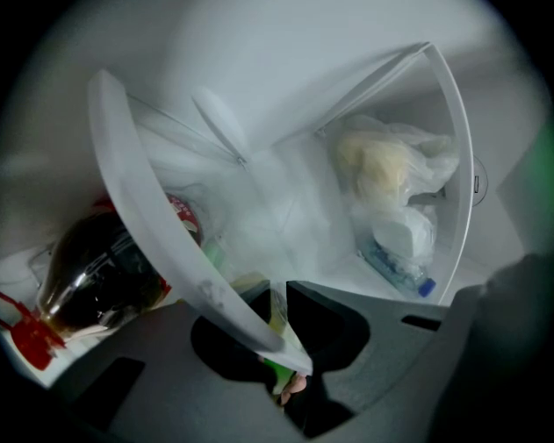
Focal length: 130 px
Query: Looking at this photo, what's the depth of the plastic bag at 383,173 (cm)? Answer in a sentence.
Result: The depth of the plastic bag at 383,173 is 16.9 cm.
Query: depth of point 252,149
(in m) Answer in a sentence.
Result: In camera coordinates, point 252,149 has a depth of 0.233 m.
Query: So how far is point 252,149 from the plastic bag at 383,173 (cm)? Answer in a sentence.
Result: From point 252,149 to the plastic bag at 383,173 it is 23.2 cm.
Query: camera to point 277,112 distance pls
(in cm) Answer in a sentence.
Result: Looking through the camera, point 277,112 is about 12.2 cm away.
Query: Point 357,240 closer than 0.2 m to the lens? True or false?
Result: false
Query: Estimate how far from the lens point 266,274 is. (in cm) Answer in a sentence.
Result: The camera is separated from point 266,274 by 37.6 cm.
